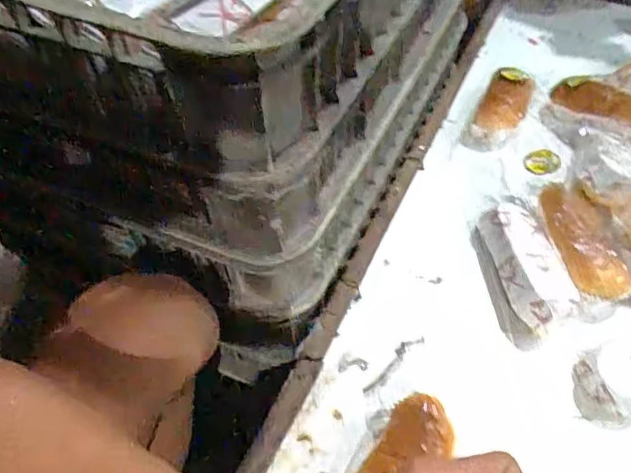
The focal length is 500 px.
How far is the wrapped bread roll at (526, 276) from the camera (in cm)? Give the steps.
Edges: (483, 212), (550, 337)
True span ≈ 14.6 cm
Span in the image = √((550 - 483)² + (337 - 212)²) = 142 px
Depth = focal length · true span / span in the image = 500 · 14.6 / 142 = 51.4 cm
